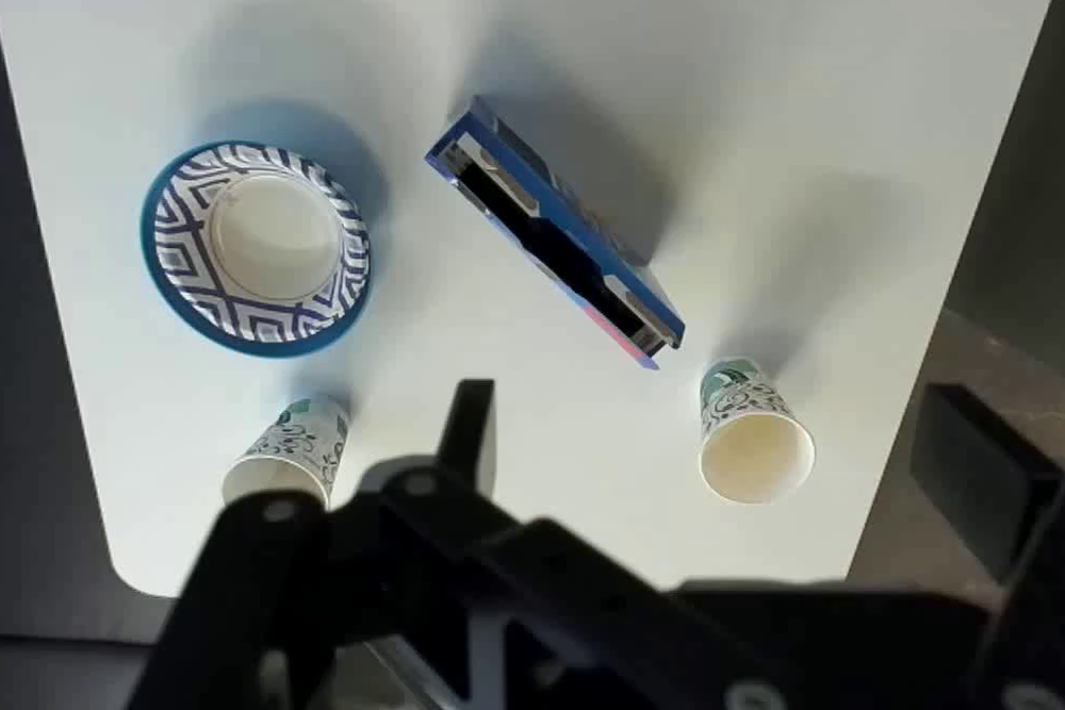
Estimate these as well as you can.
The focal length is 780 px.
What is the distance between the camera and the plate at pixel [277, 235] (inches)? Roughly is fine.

~24 inches.

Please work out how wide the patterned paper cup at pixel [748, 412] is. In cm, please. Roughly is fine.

~8 centimeters.

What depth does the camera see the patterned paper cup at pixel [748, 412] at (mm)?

~608 millimeters.

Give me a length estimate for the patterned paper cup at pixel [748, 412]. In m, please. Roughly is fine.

~0.12 meters.

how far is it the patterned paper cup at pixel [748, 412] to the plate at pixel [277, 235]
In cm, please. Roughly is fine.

~39 centimeters.

